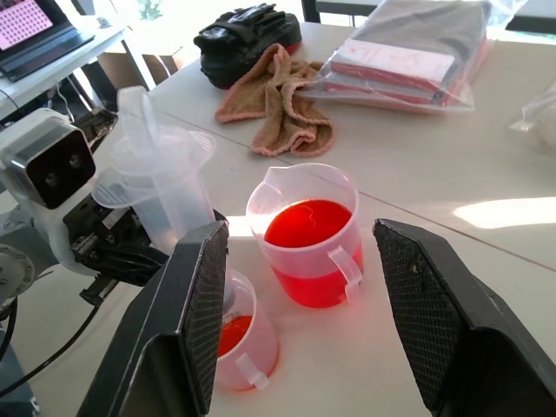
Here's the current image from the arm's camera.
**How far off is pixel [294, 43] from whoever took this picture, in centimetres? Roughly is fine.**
It's roughly 69 cm from the lens.

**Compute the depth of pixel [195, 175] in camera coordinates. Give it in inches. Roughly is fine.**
Close to 6 in.

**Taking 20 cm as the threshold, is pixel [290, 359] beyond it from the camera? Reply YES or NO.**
YES.

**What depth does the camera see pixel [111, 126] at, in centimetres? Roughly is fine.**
24 cm, roughly.

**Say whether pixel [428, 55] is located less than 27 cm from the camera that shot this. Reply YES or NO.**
NO.

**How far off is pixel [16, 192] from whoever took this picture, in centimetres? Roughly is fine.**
20 cm or so.

